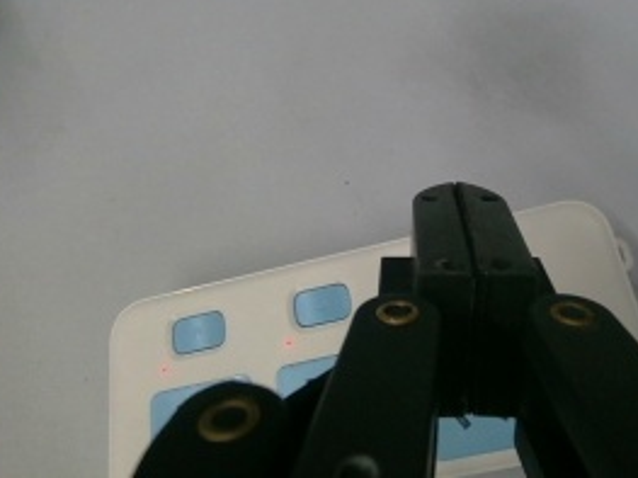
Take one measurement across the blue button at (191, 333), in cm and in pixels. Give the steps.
Actual size: about 1.7 cm
Endpoints: (174, 337), (224, 327)
Size in pixels = sqrt((224 - 174)^2 + (337 - 327)^2) = 51 px
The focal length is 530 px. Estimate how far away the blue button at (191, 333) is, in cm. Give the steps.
Depth = focal length * actual size / size in pixels = 530 * 1.7 / 51 = 17.7 cm
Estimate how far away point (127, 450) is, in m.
0.161
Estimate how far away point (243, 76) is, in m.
0.236
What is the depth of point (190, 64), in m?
0.244
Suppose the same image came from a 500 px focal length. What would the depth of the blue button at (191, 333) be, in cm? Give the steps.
Depth = focal length * actual size / size in pixels = 500 * 1.7 / 51 = 16.7 cm
